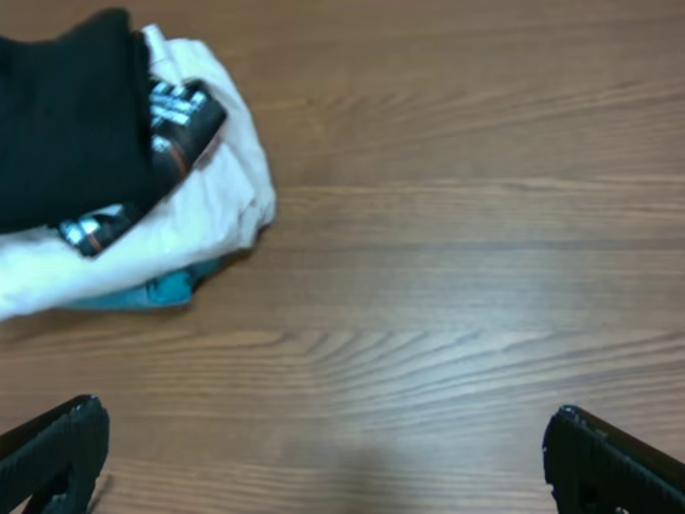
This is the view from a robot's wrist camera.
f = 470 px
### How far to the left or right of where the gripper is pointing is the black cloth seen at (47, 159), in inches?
I'd say 8.6 inches to the left.

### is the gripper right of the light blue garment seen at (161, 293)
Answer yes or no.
yes

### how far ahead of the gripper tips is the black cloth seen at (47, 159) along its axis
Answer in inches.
Estimated 11.1 inches.

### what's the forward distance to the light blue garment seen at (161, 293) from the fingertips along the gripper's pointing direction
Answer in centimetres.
Around 29.9 centimetres to go.

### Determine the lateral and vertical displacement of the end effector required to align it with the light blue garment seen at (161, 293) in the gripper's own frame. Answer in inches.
The gripper should go 6.1 inches to the left and 5.7 inches down.

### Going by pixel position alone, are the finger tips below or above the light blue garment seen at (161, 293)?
The finger tips appear below the light blue garment seen at (161, 293) in the shot.

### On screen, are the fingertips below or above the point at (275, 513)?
In the camera image, the fingertips are above the point at (275, 513).

